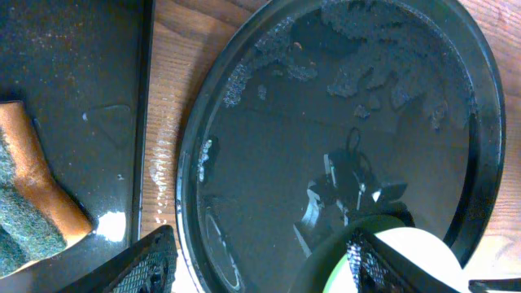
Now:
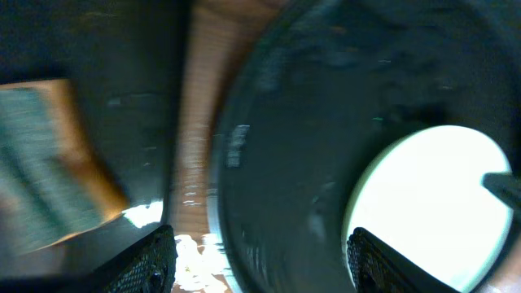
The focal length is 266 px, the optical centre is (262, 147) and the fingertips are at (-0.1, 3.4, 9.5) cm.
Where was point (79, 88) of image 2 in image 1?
[32, 111]
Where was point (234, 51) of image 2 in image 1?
[196, 69]
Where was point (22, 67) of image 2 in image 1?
out of view
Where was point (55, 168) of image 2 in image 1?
[10, 195]
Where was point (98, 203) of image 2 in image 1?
[60, 228]
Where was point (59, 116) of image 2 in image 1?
[11, 142]
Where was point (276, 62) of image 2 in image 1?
[237, 78]
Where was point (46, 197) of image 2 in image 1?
[1, 226]
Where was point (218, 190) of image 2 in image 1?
[186, 206]
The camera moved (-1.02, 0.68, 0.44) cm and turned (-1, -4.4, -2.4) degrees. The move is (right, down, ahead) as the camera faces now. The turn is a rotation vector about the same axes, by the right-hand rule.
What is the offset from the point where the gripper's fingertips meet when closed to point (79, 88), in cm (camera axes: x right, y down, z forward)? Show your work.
Same point in image 1: (32, 111)
Lens distortion: small
Corrected for the turn = (32, 111) rotated by (1, 4.4, 2.4) degrees = (67, 100)
Parallax in x = 67 - 79 = -12 px
Pixels from centre = 67 - 262 = -195 px
Depth = (focal length · move right - pixels from centre · move ahead) / parallax = (266 · (-1.02) - (-195) · 0.44) / (-12) = (-271.32 - (-85.8)) / (-12) = -185.52 / (-12) = 15.5 cm
Right of the camera ≈ -10.9 cm
Down from the camera ≈ -3.5 cm
From the fingertips = (right, down, depth) - fingertips = (-10.9, -3.5, 15.5) - (-0.1, 3.4, 9.5) = (-10.8, -6.9, 6.0) cm
If I closed now, would that point be between the fingertips? no
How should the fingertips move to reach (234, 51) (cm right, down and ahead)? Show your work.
Same point in image 1: (196, 69)
Lens distortion: small
Corrected for the turn = (196, 69) rotated by (1, 4.4, 2.4) degrees = (220, 63)
Parallax in x = 220 - 234 = -14 px
Pixels from centre = 220 - 262 = -42 px
Depth = (focal length · move right - pixels from centre · move ahead) / parallax = (266 · (-1.02) - (-42) · 0.44) / (-14) = (-271.32 - (-18.48)) / (-14) = -252.84 / (-14) = 18.1 cm
Right of the camera = (x - centre x) · depth / focal length = (234 - 262) · 18.1 / 266 = -1.9 cm
Down from the camera = (y - centre y) · depth / focal length = (51 - 147) · 18.1 / 266 = -6.5 cm
From the fingertips = (right, down, depth) - fingertips = (-1.9, -6.5, 18.1) - (-0.1, 3.4, 9.5) = (-1.8, -9.9, 8.6) cm
If I closed now, would that point be between the fingertips? no
